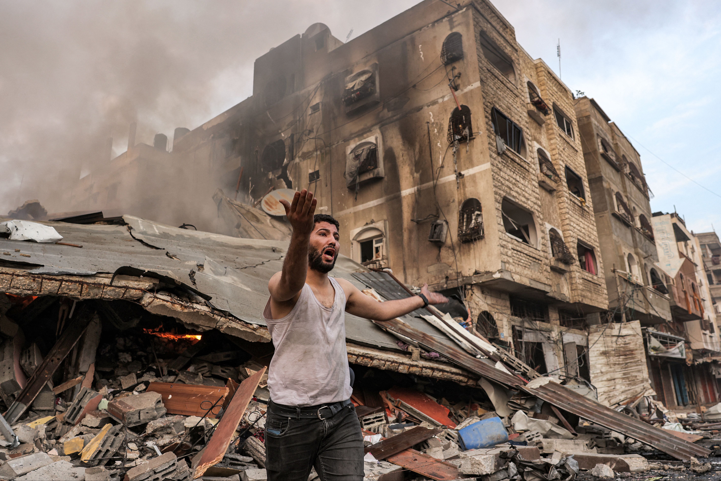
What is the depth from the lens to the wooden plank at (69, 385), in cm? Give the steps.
Opposite edges: (53, 391), (84, 376)
True span parallel to the image plane ≈ 36.6 cm
Span in pixels = √((84 - 53)² + (391 - 376)²) = 34 px
Focal length ≈ 450 px
Depth = focal length · true span / span in pixels = 450 · 36.6 / 34 = 484.4 cm
